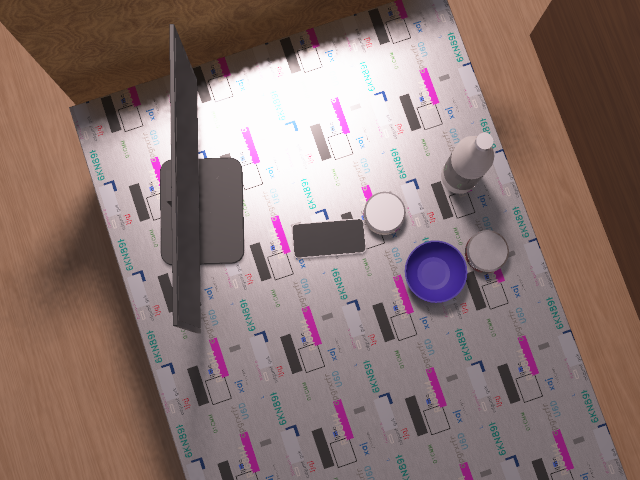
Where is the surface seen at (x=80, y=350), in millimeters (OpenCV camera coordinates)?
(-644, 297, 2565)

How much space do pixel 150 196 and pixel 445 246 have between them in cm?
61.2

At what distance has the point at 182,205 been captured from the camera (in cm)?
163.0

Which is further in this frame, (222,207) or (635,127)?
(635,127)

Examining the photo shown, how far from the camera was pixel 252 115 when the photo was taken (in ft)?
6.527

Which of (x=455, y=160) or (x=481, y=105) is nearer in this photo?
(x=455, y=160)

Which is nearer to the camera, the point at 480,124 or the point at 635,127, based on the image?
the point at 480,124

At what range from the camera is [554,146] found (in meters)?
2.645

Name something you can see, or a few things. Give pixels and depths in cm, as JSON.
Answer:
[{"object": "phone", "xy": [328, 238], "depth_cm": 194.6}, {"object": "monitor", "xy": [212, 198], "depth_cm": 195.5}]

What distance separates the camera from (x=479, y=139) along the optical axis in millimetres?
1675

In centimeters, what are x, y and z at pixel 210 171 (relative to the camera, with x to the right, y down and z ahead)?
(-22.5, -14.1, 196.3)

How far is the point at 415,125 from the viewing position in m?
1.988

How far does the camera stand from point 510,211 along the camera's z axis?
1.964 m

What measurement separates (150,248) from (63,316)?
2.429 feet

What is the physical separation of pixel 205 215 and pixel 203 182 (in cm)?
6.9

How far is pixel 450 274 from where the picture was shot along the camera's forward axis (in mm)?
1940

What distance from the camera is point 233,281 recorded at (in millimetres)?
1942

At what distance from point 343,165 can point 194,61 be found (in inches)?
17.58
